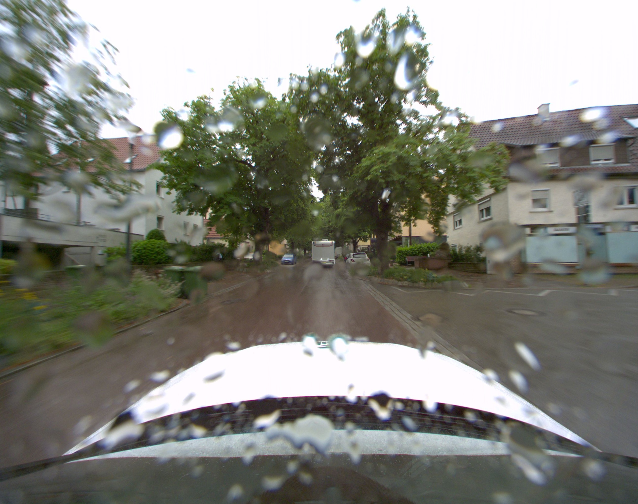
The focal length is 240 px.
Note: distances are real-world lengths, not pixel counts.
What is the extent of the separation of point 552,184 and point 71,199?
32236 millimetres

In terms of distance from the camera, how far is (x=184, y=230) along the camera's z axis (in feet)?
73.2

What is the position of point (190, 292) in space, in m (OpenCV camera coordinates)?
(-4.57, 1.42, 8.19)

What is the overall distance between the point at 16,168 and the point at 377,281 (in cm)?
1162

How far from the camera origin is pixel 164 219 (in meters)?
19.2

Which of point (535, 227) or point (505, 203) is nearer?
point (535, 227)

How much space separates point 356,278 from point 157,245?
11778 millimetres

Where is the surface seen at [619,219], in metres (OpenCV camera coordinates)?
(16.18, -1.69, 13.04)

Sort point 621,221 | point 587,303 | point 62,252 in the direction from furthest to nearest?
point 62,252, point 621,221, point 587,303

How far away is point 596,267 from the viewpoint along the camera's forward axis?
13.2 meters

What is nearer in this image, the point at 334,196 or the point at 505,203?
the point at 334,196

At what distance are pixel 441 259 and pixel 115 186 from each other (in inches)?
700

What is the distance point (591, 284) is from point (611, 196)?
26.4 feet

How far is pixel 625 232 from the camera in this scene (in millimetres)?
12559

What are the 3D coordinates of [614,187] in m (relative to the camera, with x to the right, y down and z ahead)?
(16.16, -3.46, 13.24)

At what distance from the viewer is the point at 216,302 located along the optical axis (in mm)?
7614

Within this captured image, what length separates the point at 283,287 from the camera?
10427 mm

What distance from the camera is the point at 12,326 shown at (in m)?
3.55

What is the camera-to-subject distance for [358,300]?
7.36 metres

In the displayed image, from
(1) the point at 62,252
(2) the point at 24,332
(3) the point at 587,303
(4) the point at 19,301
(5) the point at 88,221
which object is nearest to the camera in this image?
(2) the point at 24,332

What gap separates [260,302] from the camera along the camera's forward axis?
7359 mm

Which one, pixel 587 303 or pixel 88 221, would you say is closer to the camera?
pixel 587 303

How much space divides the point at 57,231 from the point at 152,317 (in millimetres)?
10819
